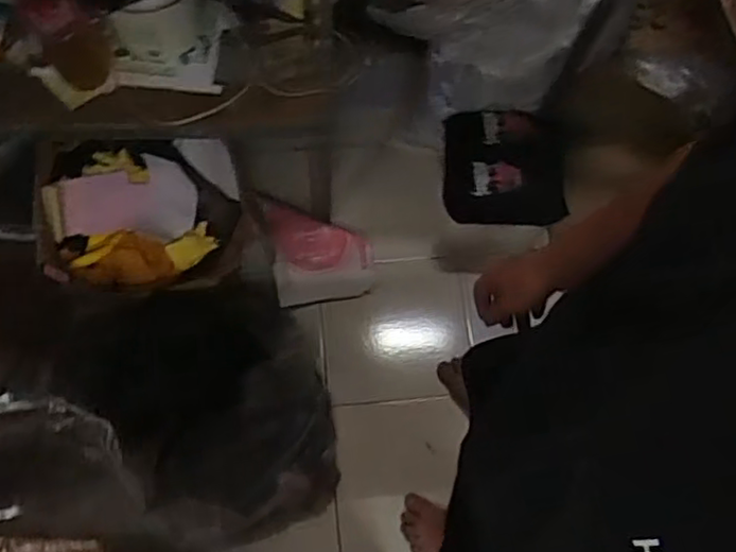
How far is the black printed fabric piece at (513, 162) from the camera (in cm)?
140.2
